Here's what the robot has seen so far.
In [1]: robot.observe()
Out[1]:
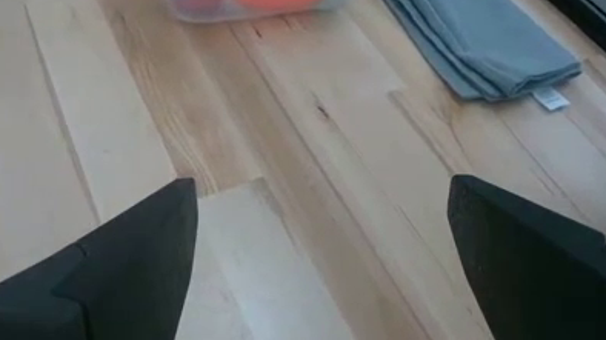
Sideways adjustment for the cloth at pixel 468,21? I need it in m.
From here, 0.141 metres to the right.
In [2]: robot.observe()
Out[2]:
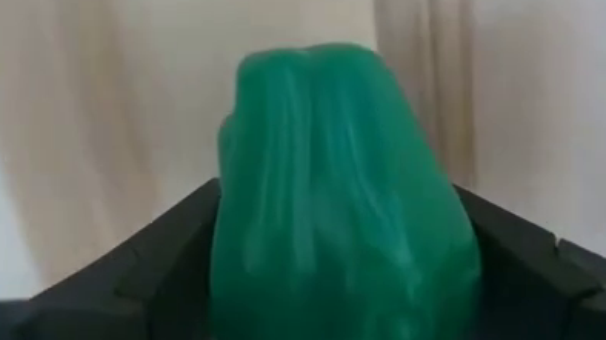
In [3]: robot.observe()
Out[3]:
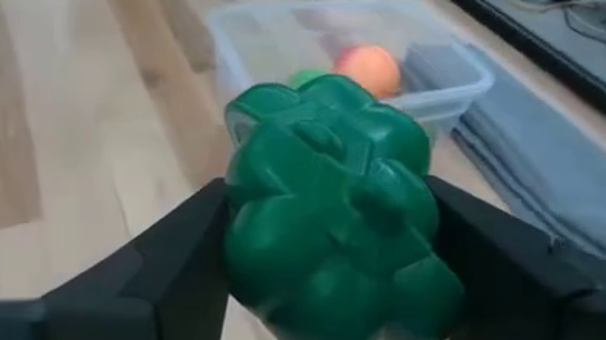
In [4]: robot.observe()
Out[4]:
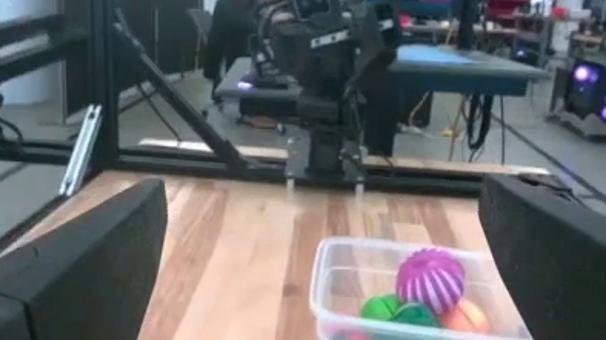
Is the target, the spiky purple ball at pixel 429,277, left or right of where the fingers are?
For the spiky purple ball at pixel 429,277, it's right.
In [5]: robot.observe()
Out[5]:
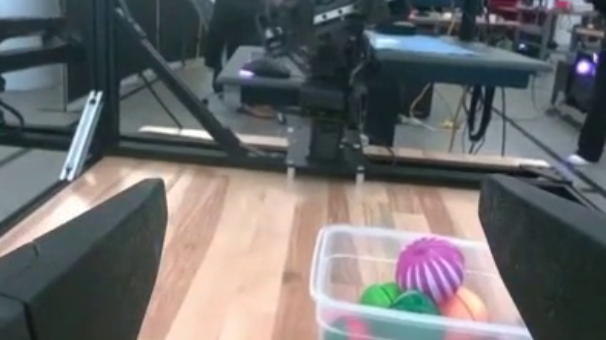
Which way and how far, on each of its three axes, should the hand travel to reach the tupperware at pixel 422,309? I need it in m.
Travel 0.093 metres to the right, 0.203 metres down and 0.189 metres forward.
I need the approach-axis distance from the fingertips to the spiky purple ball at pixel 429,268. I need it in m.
The spiky purple ball at pixel 429,268 is 0.225 metres ahead.
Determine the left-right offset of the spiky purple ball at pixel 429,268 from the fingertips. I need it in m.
Close to 0.108 metres to the right.
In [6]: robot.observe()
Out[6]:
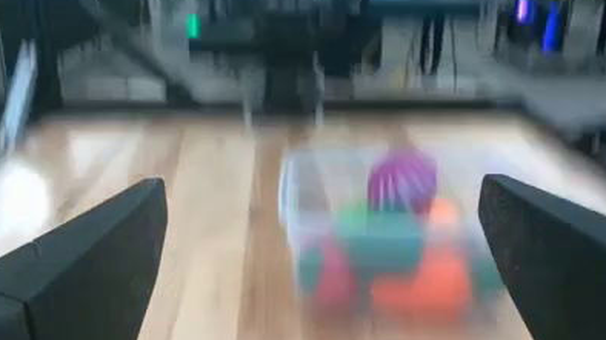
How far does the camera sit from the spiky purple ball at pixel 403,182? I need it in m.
Looks like 0.370 metres.
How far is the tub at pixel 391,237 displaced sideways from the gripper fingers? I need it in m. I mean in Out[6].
0.062 metres to the right.
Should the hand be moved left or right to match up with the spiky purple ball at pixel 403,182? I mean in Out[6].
Right.
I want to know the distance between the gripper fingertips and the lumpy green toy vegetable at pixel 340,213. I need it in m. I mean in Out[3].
0.029 metres in a straight line.
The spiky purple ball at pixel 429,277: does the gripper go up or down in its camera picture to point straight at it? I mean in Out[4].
Down.
